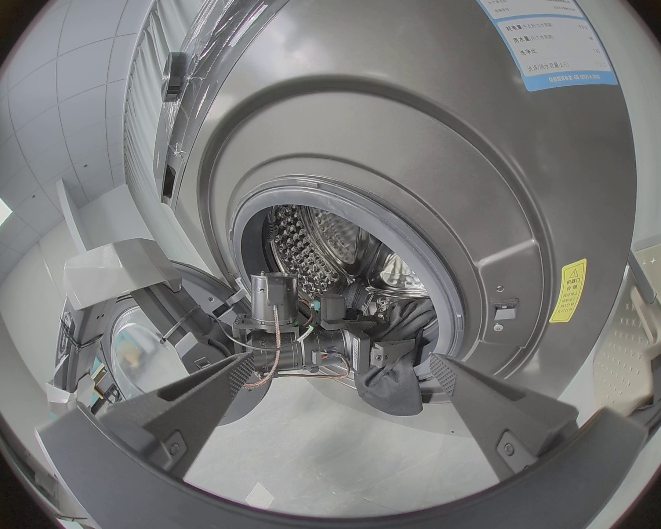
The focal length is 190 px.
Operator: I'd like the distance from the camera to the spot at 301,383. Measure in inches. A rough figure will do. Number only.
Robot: 28
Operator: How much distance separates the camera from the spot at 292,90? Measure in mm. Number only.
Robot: 96
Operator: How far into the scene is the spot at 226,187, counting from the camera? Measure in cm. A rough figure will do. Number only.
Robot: 20
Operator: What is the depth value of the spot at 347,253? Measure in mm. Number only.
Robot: 576
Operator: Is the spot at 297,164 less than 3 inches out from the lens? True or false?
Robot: False
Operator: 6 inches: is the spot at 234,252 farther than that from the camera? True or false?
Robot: True
